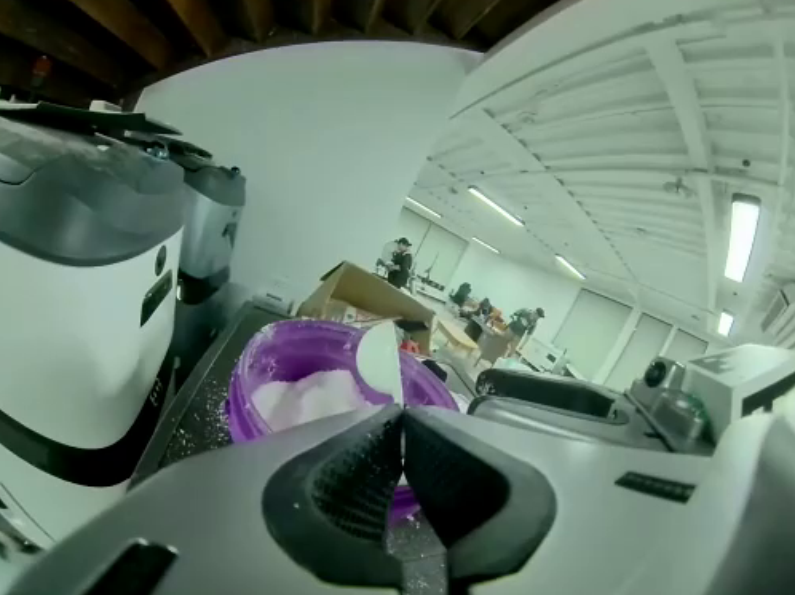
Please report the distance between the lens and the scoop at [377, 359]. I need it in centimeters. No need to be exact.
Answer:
14 cm
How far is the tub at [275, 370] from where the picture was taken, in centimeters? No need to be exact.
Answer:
19 cm
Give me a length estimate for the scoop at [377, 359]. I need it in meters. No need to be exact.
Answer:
0.04 m
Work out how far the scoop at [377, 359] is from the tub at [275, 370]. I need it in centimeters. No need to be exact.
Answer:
11 cm
